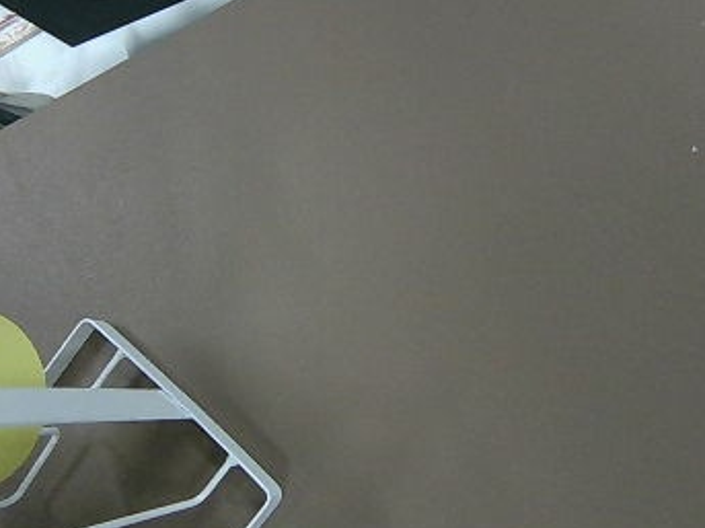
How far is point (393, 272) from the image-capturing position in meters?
0.445

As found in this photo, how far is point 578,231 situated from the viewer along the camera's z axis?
0.422 metres

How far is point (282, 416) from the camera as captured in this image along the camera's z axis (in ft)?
1.487

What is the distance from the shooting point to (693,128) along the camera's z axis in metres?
0.412

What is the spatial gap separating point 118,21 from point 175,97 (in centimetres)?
12.1

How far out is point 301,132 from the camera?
469mm

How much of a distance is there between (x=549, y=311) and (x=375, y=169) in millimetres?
106

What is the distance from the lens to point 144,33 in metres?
0.607

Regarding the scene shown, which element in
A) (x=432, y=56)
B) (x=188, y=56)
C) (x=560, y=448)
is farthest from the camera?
(x=188, y=56)

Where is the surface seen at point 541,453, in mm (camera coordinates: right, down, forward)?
(82, 81, 415)

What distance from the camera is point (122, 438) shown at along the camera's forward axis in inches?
18.72

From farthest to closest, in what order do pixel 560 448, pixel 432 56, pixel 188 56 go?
pixel 188 56
pixel 432 56
pixel 560 448

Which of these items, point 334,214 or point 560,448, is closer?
point 560,448

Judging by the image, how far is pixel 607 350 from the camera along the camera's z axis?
41.2 centimetres

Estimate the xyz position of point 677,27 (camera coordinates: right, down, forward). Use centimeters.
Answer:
(14.6, -10.6, 42.0)

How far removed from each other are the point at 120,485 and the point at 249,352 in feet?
0.296

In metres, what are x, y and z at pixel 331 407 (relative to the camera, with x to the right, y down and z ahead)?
(-0.009, 0.066, 0.446)

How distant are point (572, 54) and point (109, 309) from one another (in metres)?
0.259

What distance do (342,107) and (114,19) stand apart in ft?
0.632

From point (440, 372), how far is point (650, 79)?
16.2 centimetres

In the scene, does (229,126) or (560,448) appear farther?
(229,126)

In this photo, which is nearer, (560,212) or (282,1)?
(560,212)

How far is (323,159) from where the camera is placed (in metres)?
0.463
